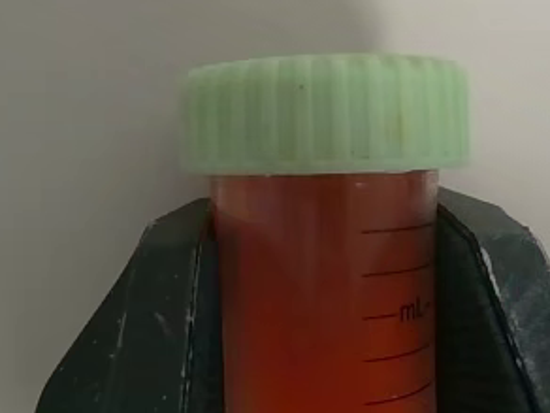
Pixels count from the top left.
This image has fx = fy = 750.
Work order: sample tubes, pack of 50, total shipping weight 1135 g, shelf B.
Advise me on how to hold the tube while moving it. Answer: Keep it upright and grip gently.
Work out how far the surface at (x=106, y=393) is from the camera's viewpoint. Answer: Roughly 6.5 centimetres from the viewpoint.
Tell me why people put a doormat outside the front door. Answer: It lets people wipe dirt and moisture off their shoes before coming inside.
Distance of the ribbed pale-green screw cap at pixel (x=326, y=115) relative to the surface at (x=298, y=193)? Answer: Roughly 0.9 centimetres in a straight line.
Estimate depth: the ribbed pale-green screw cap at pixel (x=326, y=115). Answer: Roughly 7.7 centimetres from the viewpoint.
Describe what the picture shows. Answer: A tube with a ribbed lid and reddish-orange contents sits between two dark gripper jaws against a plain greyish background.
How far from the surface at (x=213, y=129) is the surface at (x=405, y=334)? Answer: 3.1 centimetres or so.
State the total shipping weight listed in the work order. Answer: The total shipping weight is 1135 g.
